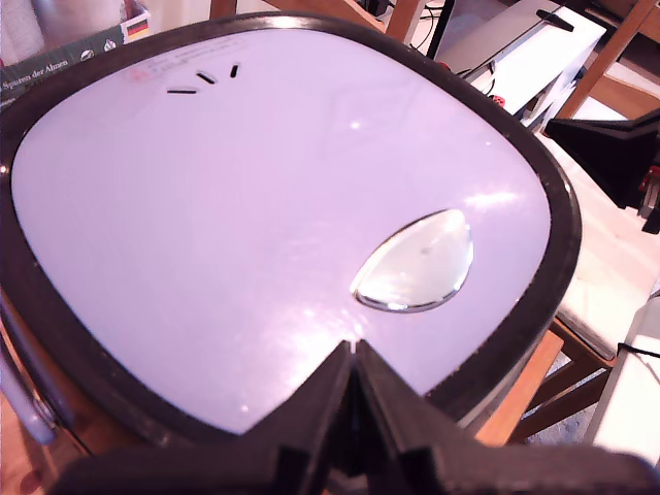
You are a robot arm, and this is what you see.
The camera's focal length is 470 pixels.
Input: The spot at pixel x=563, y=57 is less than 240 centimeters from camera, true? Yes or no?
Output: yes
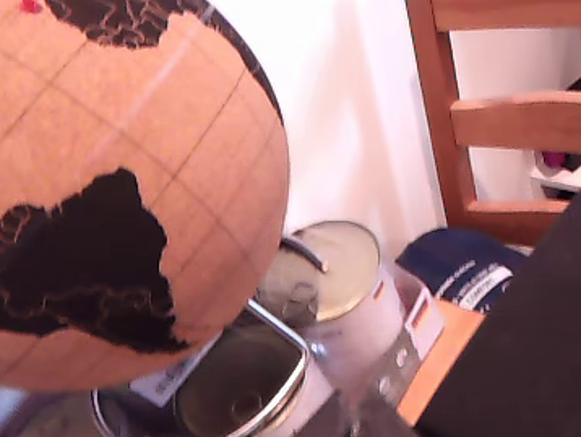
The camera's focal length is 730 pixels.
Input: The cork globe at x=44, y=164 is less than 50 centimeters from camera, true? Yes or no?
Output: yes
